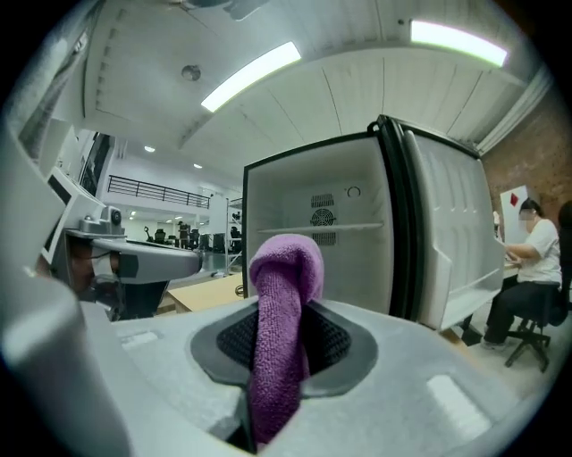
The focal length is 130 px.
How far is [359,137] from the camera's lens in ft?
0.857

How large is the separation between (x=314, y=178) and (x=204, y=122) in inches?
87.39

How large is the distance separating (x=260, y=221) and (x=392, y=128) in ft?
1.400

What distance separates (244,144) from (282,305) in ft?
9.845

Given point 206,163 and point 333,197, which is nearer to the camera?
point 333,197

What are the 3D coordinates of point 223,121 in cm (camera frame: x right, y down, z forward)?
(-102.3, -173.8, 172.3)

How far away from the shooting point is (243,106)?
1497mm

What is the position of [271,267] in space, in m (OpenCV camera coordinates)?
(-0.010, 0.023, 0.080)

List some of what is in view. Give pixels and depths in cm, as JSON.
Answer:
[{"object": "fridge", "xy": [331, 260], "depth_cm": 47.6}, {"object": "cloth", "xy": [281, 330], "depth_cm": 6.3}]

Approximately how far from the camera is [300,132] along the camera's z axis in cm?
212.7

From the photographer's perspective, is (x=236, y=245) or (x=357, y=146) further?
(x=236, y=245)

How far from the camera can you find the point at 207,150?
7.720 feet

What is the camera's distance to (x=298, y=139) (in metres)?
2.323

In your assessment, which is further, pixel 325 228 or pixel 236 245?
pixel 236 245

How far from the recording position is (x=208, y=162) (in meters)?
2.816

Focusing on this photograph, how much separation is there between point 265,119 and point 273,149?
829 mm

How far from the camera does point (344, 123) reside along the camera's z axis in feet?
6.045

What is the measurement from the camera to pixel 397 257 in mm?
213
